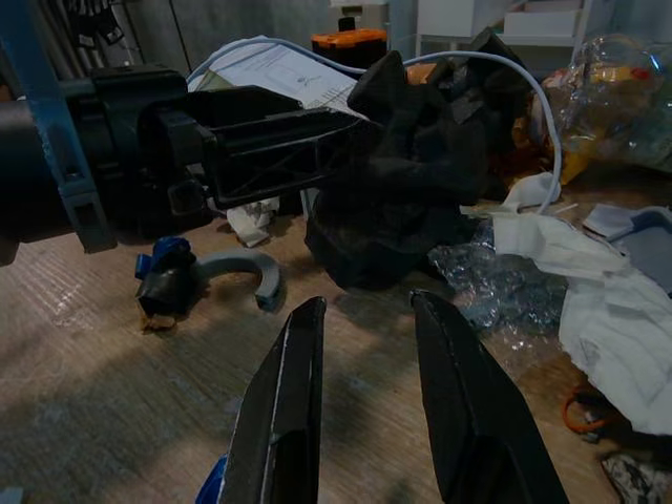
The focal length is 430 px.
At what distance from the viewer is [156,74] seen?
15.6cm

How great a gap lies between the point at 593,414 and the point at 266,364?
128 mm

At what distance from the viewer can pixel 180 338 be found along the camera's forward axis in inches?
8.33

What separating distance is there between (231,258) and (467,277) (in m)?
0.138

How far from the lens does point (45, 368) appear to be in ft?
0.675

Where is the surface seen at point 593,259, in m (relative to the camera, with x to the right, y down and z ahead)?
(0.102, 0.009, 0.167)

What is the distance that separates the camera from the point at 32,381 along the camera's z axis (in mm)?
198

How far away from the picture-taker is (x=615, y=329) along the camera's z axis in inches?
5.82

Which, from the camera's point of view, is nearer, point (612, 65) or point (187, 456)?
point (187, 456)

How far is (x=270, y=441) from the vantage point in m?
0.064

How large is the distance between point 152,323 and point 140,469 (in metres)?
0.078

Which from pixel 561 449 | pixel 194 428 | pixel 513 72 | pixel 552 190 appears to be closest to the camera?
pixel 561 449

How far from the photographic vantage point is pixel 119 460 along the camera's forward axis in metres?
0.157

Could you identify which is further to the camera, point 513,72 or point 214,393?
point 513,72

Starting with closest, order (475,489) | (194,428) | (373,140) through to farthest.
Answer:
(475,489)
(194,428)
(373,140)

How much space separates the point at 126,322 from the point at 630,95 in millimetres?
293

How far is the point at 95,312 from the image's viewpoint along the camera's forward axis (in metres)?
0.239

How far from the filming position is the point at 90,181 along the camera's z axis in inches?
5.40

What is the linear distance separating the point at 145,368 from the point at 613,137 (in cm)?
27.3

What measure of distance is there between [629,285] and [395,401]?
97 mm

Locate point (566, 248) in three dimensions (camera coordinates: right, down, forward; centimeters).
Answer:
(9.6, 0.5, 17.6)

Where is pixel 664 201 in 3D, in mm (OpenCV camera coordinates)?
(210, -22, 269)

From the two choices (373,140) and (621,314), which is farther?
(373,140)
